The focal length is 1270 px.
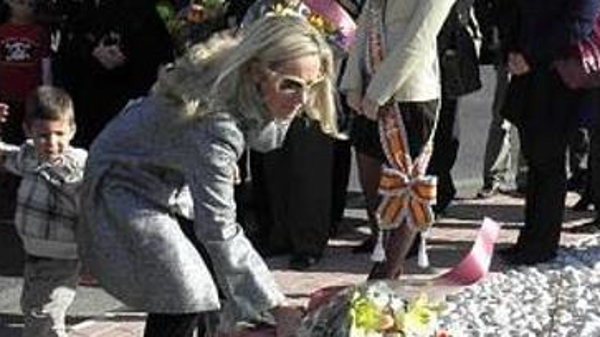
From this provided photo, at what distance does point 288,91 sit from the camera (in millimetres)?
3833

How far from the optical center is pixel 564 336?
538 centimetres

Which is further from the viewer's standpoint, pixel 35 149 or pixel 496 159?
pixel 496 159

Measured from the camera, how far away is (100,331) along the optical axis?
18.4 ft

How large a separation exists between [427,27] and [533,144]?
1162mm

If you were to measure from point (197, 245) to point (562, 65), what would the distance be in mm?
3049

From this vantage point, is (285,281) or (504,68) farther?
(504,68)

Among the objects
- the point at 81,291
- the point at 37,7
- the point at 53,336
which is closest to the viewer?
the point at 53,336

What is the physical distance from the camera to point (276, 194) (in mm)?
6999

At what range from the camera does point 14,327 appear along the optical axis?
5.76m

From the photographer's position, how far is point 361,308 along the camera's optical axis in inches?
135

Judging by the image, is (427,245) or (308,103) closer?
(308,103)

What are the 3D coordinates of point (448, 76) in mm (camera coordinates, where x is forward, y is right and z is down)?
(7471, 869, -537)

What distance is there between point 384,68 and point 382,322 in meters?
2.77

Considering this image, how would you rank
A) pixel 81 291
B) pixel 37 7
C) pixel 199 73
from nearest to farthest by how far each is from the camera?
1. pixel 199 73
2. pixel 81 291
3. pixel 37 7

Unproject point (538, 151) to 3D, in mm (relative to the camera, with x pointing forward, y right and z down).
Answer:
(6764, 1256, -92)

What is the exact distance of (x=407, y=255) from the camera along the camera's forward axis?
688cm

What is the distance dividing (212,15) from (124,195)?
123 inches

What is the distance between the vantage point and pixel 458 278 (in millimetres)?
3647

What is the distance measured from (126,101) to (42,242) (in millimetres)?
2903

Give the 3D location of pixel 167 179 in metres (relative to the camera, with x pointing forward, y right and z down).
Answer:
(4.06, -0.42, 0.03)

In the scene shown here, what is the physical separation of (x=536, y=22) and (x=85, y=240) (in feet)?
11.1

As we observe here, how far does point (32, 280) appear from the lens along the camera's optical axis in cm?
484
